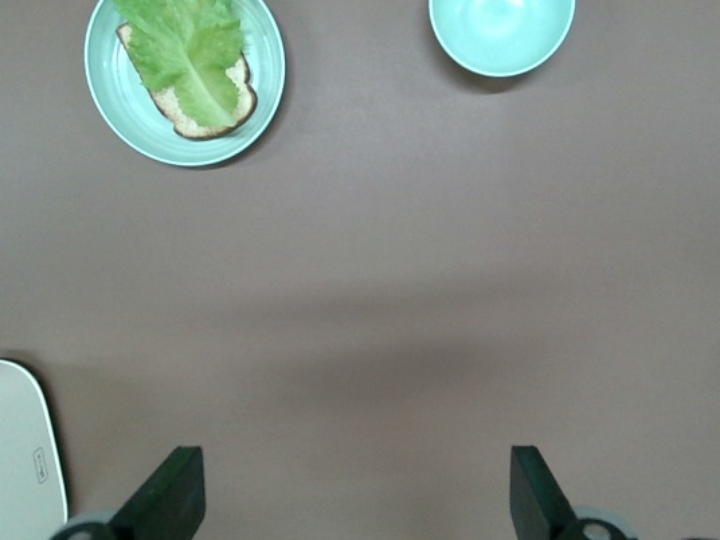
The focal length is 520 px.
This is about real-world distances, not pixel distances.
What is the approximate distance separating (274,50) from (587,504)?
2.041ft

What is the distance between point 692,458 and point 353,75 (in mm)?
584

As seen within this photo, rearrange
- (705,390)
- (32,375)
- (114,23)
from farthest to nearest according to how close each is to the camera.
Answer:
(32,375) > (705,390) > (114,23)

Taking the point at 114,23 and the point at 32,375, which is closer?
the point at 114,23

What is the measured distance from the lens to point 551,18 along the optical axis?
0.488 meters

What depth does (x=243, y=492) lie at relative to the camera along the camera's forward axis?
0.630 meters

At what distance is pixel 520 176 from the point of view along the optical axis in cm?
54.5

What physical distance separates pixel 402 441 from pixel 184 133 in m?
0.415

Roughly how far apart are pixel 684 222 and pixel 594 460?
0.956 feet

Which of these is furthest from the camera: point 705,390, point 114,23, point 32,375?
point 32,375

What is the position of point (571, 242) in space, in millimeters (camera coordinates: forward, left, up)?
(554, -231, 30)

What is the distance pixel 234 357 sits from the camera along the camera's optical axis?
23.63 inches

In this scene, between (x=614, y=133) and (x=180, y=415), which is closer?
(x=614, y=133)

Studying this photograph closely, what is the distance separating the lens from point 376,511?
624 millimetres

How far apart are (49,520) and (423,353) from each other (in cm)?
45.4

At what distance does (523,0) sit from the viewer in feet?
1.649

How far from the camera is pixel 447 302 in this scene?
57.4cm

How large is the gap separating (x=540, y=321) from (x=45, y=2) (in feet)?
2.036

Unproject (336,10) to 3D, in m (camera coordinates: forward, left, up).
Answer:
(0.527, 0.024, 0.266)

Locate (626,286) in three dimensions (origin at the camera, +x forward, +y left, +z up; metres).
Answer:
(0.558, -0.296, -0.019)

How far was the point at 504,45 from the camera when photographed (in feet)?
1.680

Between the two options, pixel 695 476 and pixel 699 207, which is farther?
pixel 695 476

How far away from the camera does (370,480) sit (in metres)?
0.617
